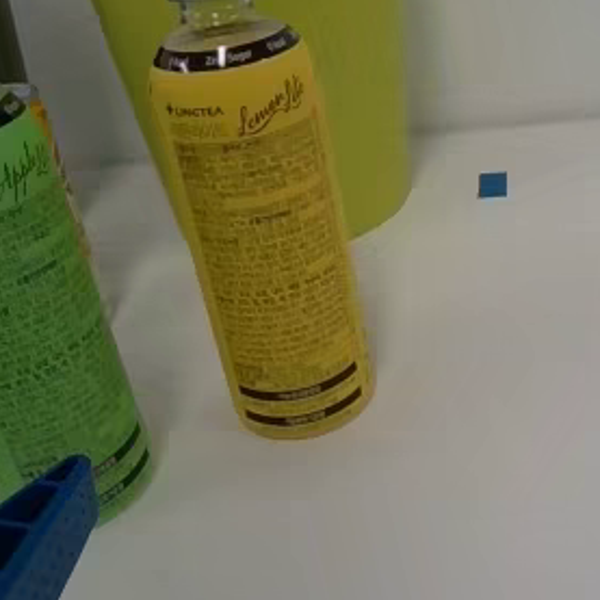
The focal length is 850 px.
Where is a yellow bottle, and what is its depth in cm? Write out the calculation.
Location: (239, 120)
Edges: (180, 198), (333, 160)
Span in pixels = √((333 − 180)² + (198 − 160)²) = 158 px
Real span ≈ 6.0 cm
Distance = focal length × real span / span in pixels = 850 × 6.0 / 158 = 32.3 cm
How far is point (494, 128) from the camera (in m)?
0.663
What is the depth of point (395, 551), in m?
0.305
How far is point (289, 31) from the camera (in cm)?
31.0
